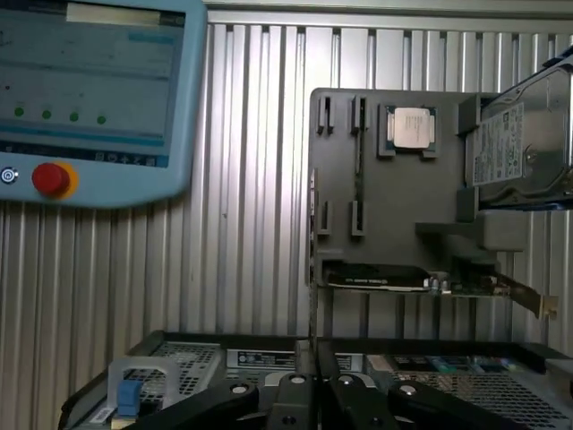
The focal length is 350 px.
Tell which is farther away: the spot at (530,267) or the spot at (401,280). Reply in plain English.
In this photo, of the spot at (530,267) and the spot at (401,280), the more distant one is the spot at (530,267).
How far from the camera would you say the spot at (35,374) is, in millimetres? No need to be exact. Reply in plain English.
The scene depth at the spot at (35,374) is 382 millimeters.
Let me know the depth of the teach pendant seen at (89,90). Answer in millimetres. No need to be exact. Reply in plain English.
From the lens, the teach pendant seen at (89,90) is about 360 millimeters away.
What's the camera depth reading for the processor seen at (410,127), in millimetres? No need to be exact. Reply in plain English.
In this image, the depth of the processor seen at (410,127) is roughly 368 millimeters.
